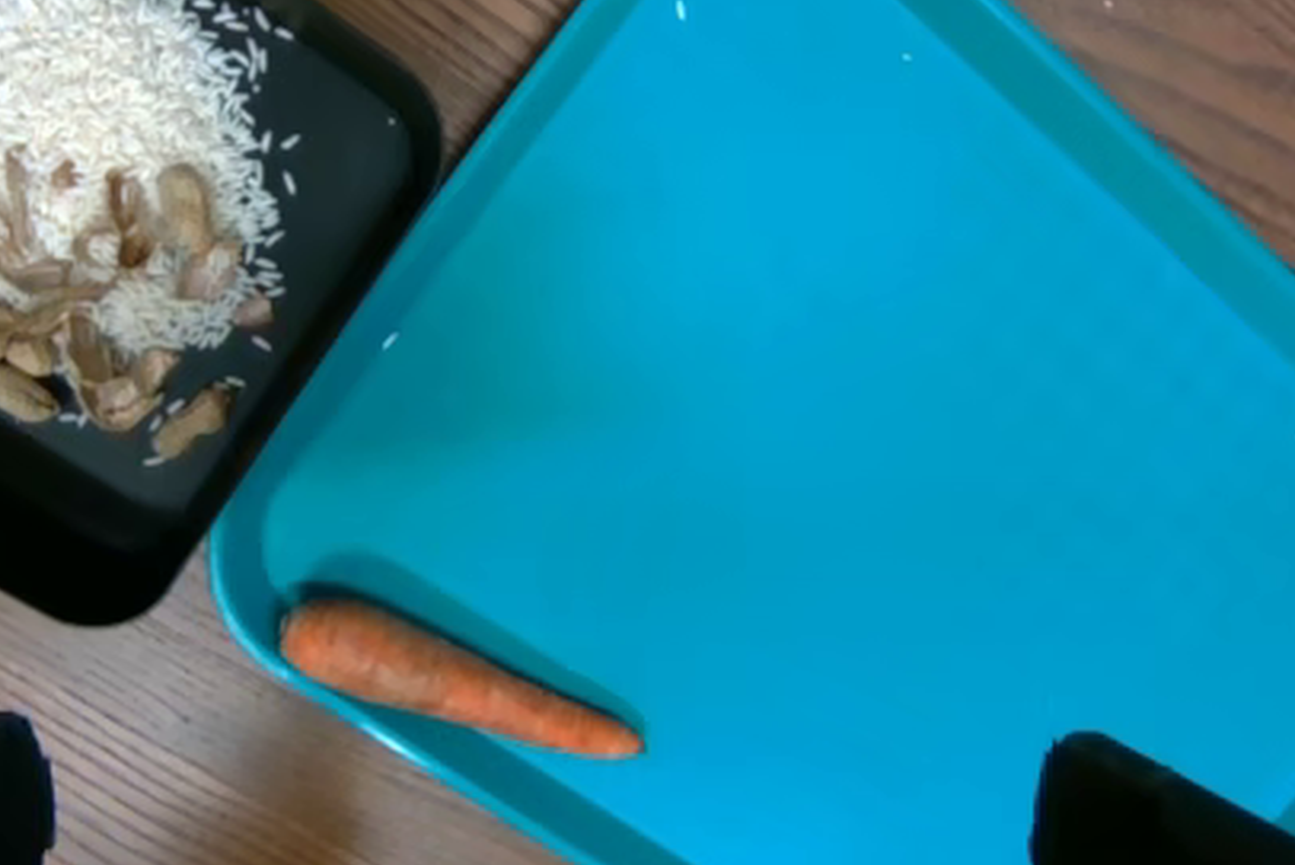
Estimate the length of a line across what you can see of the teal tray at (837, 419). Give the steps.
Physical size ≈ 30.1 cm
Opposite edges: (565, 850), (1186, 177)
Apparent size = √((1186 - 565)² + (850 - 177)²) = 916 px
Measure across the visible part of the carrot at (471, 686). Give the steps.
Physical size ≈ 12.8 cm
Opposite edges: (286, 625), (643, 744)
Apparent size = √((643 - 286)² + (744 - 625)²) = 376 px
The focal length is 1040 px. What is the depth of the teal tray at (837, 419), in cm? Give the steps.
Distance from the camera = focal length × physical size / apparent size = 1040 × 30.1 / 916 = 34.2 cm
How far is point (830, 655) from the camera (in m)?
0.363
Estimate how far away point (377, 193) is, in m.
0.313
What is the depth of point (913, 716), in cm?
37.2
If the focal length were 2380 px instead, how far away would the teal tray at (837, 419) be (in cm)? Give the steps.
Distance from the camera = focal length × physical size / apparent size = 2380 × 30.1 / 916 = 78.2 cm
